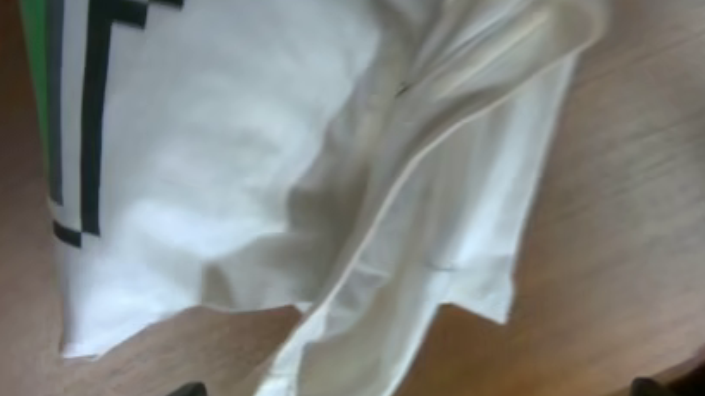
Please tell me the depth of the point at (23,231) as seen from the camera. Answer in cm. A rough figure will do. 26 cm.
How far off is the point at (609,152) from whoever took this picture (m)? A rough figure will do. 0.26 m.
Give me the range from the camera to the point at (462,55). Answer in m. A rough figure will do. 0.18 m.
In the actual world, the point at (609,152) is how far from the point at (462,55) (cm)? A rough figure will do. 12 cm.
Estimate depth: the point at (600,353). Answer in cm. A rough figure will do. 33 cm.
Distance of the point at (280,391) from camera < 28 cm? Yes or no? Yes.
